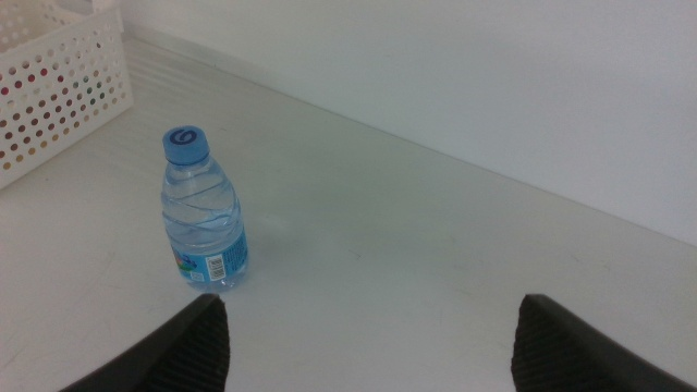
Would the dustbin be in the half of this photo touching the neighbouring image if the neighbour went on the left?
Yes
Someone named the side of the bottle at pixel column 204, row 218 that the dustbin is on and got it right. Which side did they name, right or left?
Left
